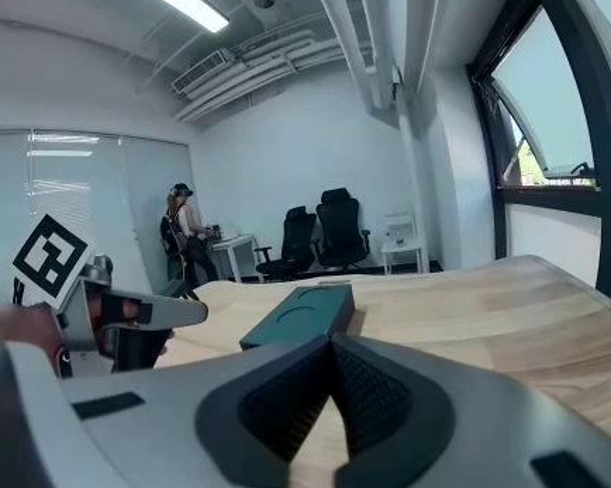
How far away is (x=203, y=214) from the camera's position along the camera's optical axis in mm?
3490

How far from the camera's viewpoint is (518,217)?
3.062 ft

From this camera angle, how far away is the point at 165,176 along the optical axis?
9.284 feet

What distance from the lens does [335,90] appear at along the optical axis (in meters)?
2.340

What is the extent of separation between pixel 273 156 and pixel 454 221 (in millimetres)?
2391

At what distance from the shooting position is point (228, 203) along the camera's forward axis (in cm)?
325.7

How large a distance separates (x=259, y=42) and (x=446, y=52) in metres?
2.361

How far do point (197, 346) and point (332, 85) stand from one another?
3023 mm

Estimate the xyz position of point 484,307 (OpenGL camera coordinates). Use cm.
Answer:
(37.7, -14.2, -35.2)

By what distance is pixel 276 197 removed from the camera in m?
2.946

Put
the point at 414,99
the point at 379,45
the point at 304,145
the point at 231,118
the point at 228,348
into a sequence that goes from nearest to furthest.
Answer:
the point at 228,348
the point at 379,45
the point at 414,99
the point at 304,145
the point at 231,118

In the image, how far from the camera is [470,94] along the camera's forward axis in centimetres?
98.3

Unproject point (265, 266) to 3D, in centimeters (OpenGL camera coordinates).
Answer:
(-47.3, -26.5, -250.0)

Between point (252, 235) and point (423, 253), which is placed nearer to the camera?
point (423, 253)

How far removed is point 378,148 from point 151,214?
3.110 metres

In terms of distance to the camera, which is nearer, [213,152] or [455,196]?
[455,196]

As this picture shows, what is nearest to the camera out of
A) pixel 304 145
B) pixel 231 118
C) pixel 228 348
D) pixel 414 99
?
pixel 228 348

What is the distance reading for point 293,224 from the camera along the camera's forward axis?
2.767 meters

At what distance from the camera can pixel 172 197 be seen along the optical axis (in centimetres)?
244.6

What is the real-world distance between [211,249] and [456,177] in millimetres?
2763

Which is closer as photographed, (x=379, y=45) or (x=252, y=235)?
(x=379, y=45)

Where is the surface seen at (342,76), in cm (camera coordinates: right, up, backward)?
(43.1, 216.7, -226.2)

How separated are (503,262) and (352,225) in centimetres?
202.2
